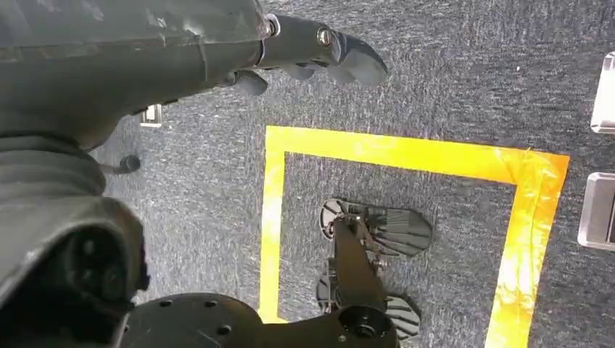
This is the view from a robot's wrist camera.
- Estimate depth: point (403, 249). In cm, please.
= 58.4
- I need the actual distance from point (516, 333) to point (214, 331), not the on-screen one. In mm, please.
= 551
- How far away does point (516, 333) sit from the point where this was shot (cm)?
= 51.8
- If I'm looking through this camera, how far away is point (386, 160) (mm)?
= 589
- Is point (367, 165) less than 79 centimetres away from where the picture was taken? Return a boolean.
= true
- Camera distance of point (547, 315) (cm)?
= 49.4
